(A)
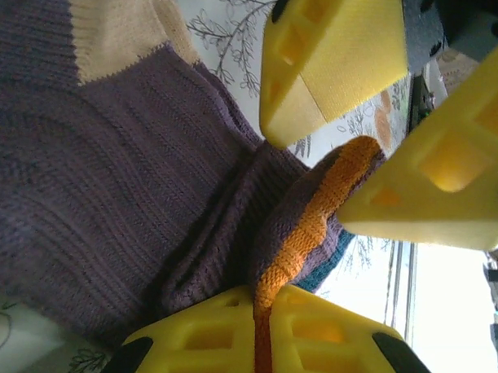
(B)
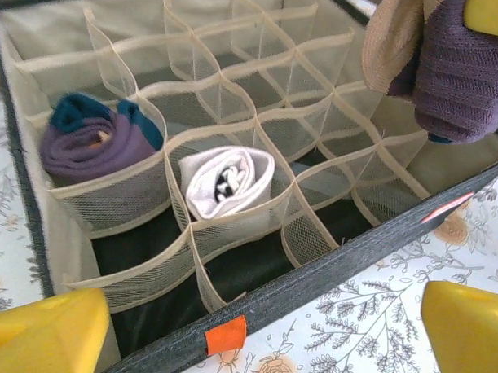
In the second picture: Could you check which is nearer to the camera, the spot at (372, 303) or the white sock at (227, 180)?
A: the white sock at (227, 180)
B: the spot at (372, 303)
A

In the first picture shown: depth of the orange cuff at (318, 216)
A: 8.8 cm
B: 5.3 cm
A

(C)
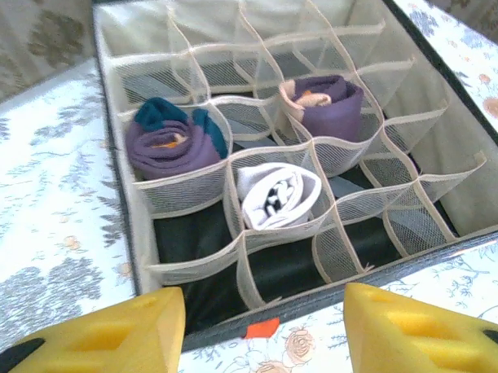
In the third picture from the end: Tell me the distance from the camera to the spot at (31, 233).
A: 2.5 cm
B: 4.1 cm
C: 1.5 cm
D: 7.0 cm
D

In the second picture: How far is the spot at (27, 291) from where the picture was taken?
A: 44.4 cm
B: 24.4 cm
B

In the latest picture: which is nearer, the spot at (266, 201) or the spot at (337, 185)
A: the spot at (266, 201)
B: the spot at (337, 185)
A

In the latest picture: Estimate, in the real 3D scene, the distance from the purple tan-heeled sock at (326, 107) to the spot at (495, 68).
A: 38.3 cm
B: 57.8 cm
A

